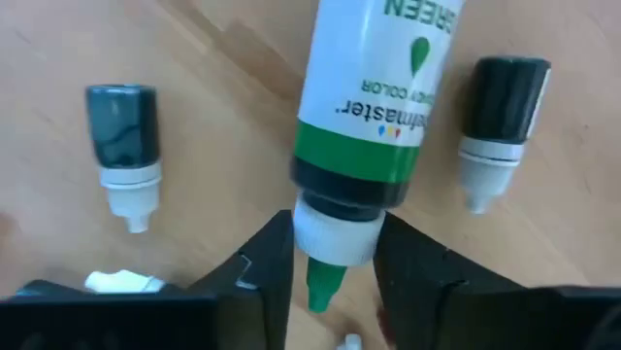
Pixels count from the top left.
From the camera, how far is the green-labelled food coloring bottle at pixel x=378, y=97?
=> about 7.5 cm
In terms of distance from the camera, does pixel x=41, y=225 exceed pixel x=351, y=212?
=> yes
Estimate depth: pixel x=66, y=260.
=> about 12.4 cm
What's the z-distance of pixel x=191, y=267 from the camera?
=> about 12.5 cm
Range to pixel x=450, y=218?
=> about 11.8 cm
